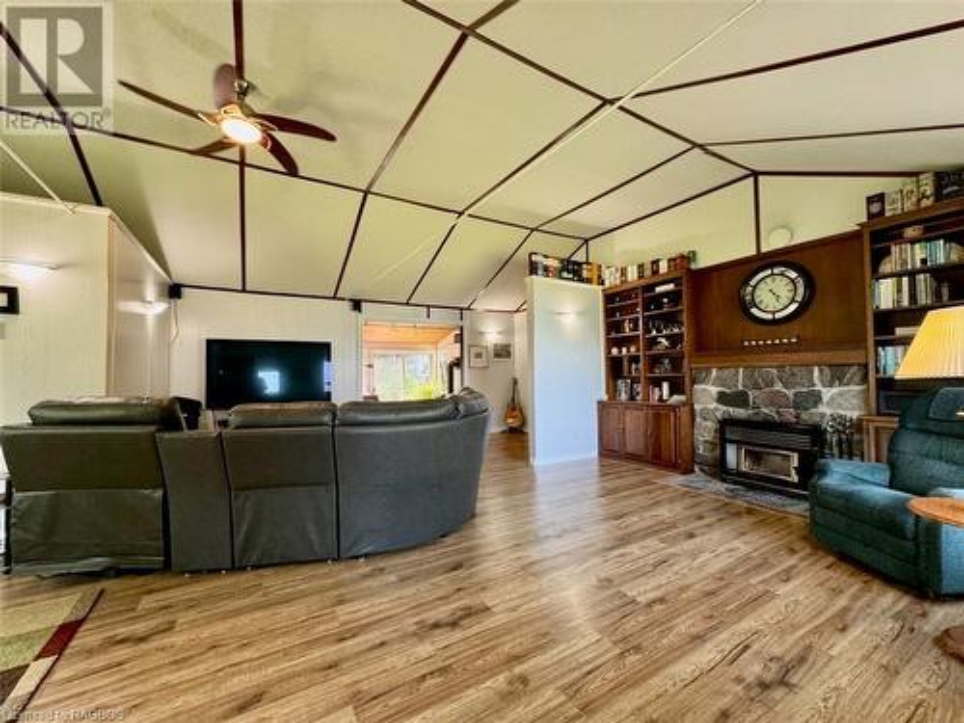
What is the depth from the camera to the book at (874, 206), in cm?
342.9
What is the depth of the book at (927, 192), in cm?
316.0
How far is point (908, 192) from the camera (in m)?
3.256
